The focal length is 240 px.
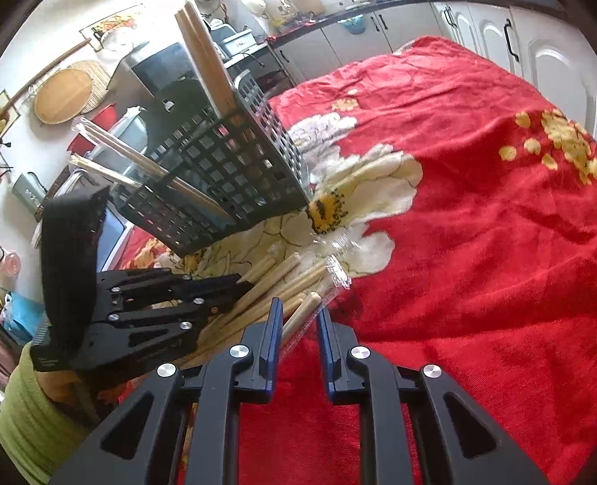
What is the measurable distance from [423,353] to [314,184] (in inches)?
6.80

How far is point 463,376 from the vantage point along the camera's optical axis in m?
0.077

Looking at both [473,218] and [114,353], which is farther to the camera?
[473,218]

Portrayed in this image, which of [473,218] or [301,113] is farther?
[301,113]

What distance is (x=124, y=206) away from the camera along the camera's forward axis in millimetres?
195

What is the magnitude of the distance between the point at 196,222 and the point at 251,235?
6.1cm

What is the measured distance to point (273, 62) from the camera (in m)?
1.498

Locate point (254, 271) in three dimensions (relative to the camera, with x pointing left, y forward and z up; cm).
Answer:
(3.5, 18.7, -2.3)

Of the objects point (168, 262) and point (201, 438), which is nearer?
point (201, 438)

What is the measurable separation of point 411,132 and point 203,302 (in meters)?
0.226

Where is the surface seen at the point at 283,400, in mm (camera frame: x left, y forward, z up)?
(9, 115, -91)

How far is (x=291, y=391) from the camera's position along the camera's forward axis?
0.117 m

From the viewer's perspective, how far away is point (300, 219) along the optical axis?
18.9cm

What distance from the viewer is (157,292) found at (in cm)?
16.6

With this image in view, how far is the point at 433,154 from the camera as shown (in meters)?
0.149

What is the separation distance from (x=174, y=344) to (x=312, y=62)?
1982 millimetres

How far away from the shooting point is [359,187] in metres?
0.171

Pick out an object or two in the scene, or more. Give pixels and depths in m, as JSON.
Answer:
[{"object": "red flowered cloth", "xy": [476, 233], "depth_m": 0.113}]
